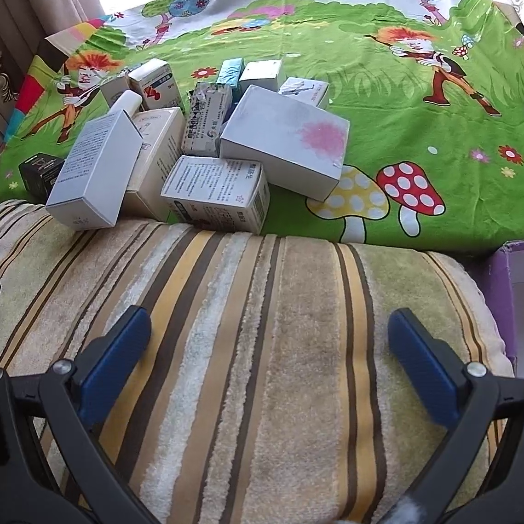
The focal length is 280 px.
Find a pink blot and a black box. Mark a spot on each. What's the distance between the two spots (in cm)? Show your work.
Pink blot: at (325, 138), depth ≈ 20.2 cm
Black box: at (41, 169), depth ≈ 23.4 cm
Offset across the image ≈ 29.4 cm
Depth offset = 23.4 − 20.2 = 3.2 cm
Straight-line distance = √(offset across the image² + depth offset²) = √(29.4² + 3.2²) = 29.6 cm
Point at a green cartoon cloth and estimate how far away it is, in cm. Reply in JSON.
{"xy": [460, 157], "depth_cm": 22.2}
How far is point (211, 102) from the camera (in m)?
0.24
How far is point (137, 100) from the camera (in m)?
0.23
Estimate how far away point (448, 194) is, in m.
0.20
